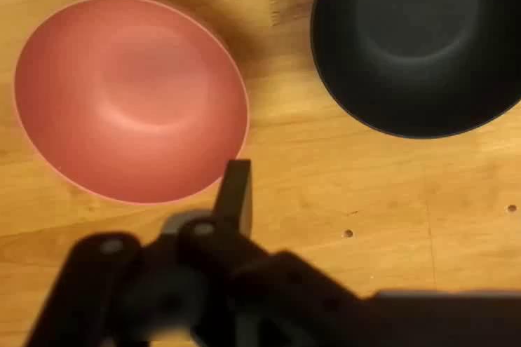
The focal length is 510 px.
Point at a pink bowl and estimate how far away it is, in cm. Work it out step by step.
Position in the image: (130, 94)
Edge pixels: (70, 180), (191, 18)
Span in the image = sqrt((191 - 70)^2 + (180 - 18)^2) = 202 px
Physical span: about 16.0 cm
Depth = focal length * physical span / span in the image = 510 * 16.0 / 202 = 40.4 cm
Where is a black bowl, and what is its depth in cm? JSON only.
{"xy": [442, 3], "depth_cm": 39.7}
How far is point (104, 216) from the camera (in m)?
0.502
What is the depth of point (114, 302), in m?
0.091
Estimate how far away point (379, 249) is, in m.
0.521
